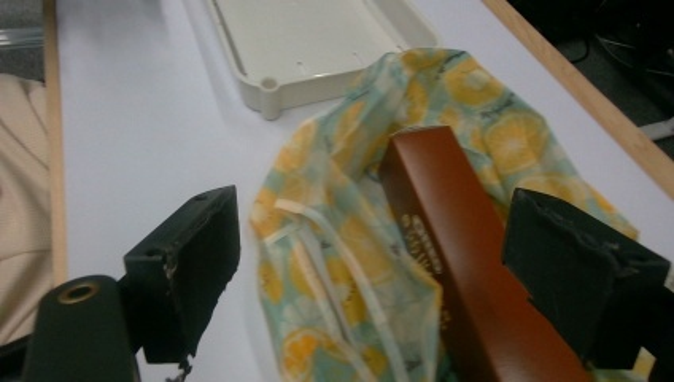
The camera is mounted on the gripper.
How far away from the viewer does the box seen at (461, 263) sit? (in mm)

Approximately 205 mm.

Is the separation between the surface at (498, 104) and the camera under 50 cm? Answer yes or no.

Yes.

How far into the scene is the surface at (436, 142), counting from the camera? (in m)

Approximately 0.249 m.

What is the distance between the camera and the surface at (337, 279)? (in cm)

Approximately 22.4 cm.

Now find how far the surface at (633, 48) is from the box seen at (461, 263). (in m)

Approximately 1.999 m.

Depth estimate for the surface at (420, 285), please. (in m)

Approximately 0.179 m.

